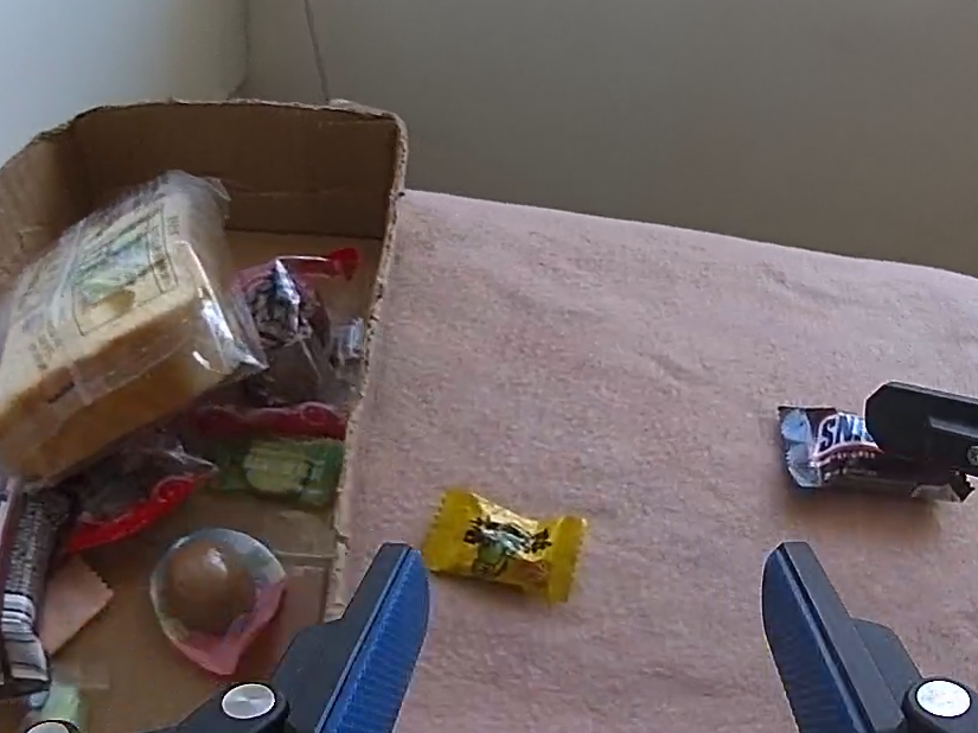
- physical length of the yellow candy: 0.048 meters
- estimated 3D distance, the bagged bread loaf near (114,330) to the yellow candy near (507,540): 0.131 meters
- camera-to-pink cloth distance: 0.305 meters
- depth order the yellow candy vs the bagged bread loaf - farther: the yellow candy
